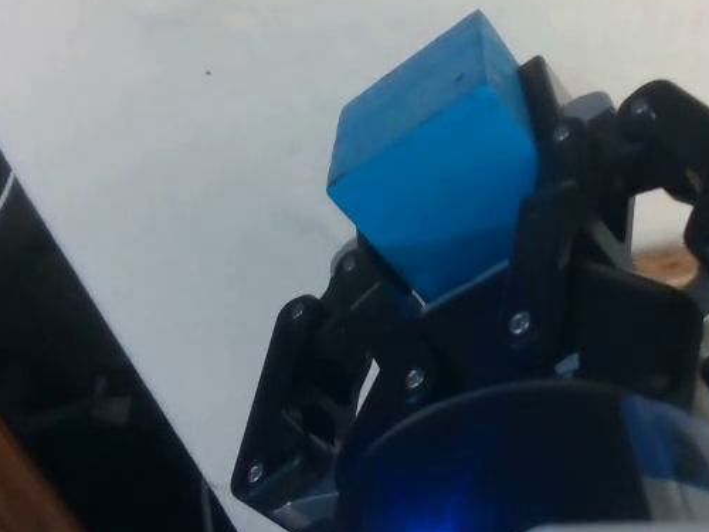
Input: Pixel (38, 180) is how far from the camera? Report lengths in m.
Output: Depth: 0.609 m.
Input: Pixel (230, 117) is how far from the camera? Report lengths in m.
Output: Depth: 0.554 m.
Input: Pixel (324, 40) is how far from the camera? Report lengths in m.
Output: Depth: 0.514 m.
Input: Pixel (58, 470) is how far from the camera? Report lengths in m.
Output: Depth: 1.819 m.
Input: Pixel (643, 237) is how far from the camera? Report lengths in m.
Output: Depth: 0.557 m.
Input: Pixel (116, 63) is how far from the camera? Report lengths in m.
Output: Depth: 0.545 m.
Input: Estimate the distance from the camera to pixel (145, 450). Report lengths in m.
Output: Close to 1.899 m.
